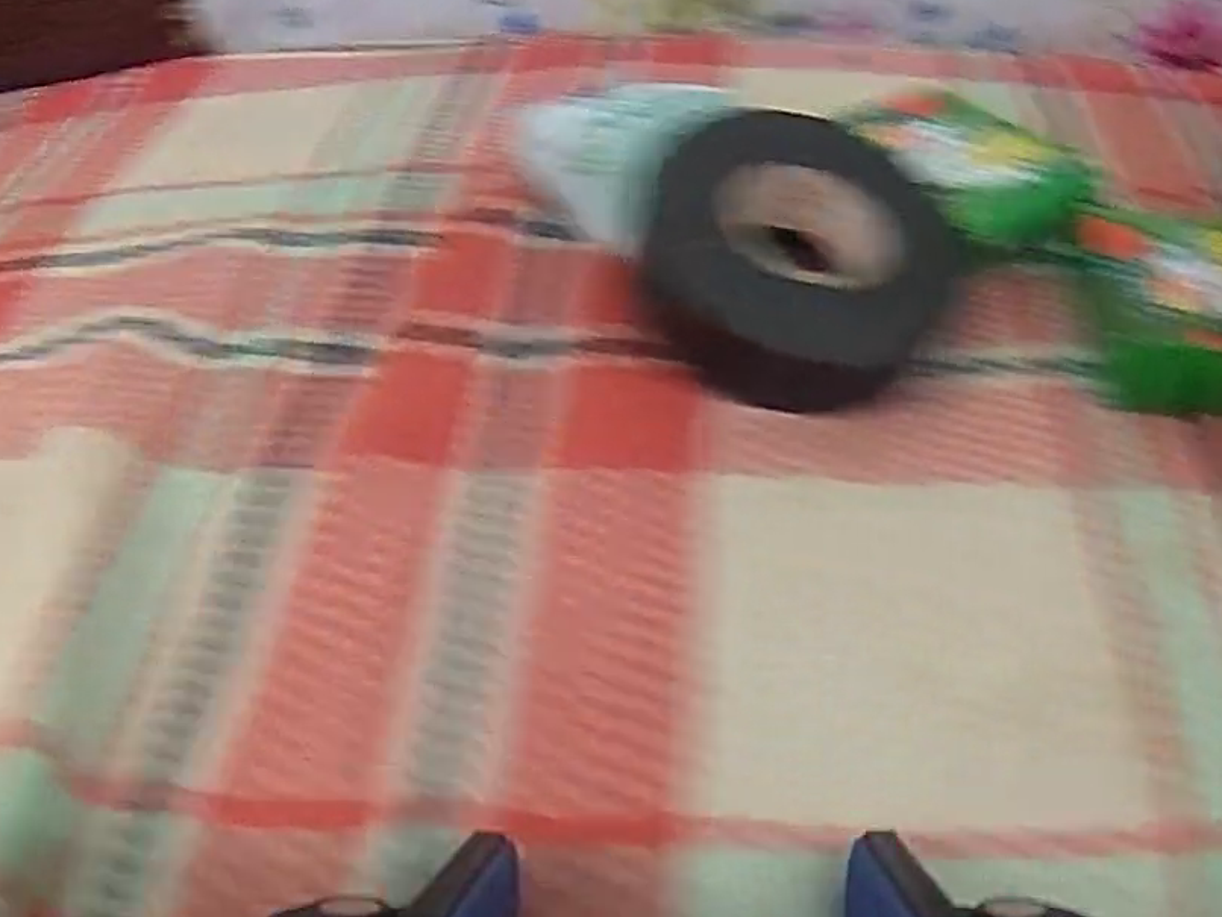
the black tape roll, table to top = 3.4 cm.
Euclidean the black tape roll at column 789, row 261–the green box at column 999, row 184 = 7.1 cm.
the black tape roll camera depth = 23.4 cm.
